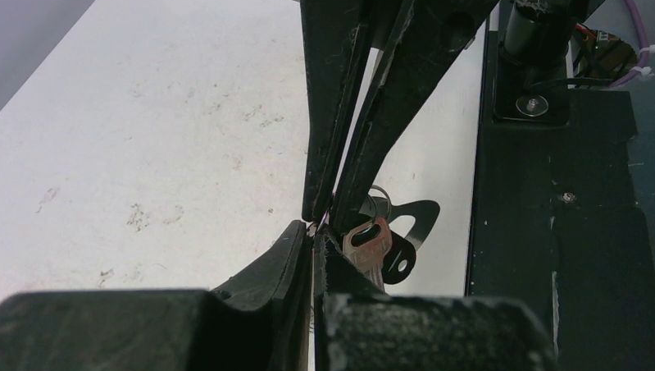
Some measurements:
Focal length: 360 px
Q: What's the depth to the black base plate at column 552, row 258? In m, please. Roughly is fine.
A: Around 0.30 meters.
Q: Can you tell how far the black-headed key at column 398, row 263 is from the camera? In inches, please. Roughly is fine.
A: Around 7 inches.
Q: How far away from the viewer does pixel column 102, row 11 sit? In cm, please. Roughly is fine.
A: Somewhere near 65 centimeters.
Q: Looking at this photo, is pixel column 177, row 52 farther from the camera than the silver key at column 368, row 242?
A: yes
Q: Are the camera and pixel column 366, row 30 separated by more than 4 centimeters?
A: yes
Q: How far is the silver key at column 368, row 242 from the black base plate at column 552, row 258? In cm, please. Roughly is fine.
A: ~23 centimeters
